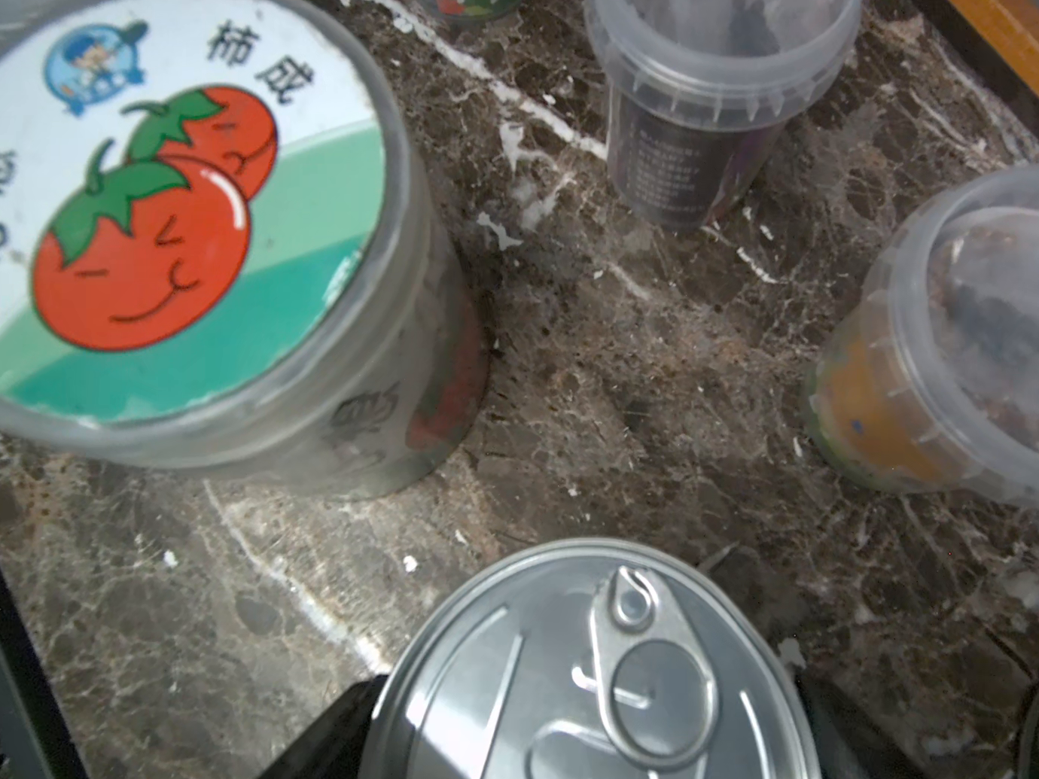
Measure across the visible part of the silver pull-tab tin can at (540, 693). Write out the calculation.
True span ≈ 6.3 cm
Opposite edges: (385, 693), (796, 693)
Span in the image = 796 - 385 = 411 px
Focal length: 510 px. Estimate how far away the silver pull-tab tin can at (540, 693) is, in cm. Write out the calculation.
Distance from the camera = focal length * true span / span in the image = 510 * 6.3 / 411 = 7.8 cm
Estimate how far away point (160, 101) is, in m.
0.09
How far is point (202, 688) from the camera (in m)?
0.14
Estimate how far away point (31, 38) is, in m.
0.09
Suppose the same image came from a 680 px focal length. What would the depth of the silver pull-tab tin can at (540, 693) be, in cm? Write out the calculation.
Distance from the camera = focal length * true span / span in the image = 680 * 6.3 / 411 = 10.4 cm
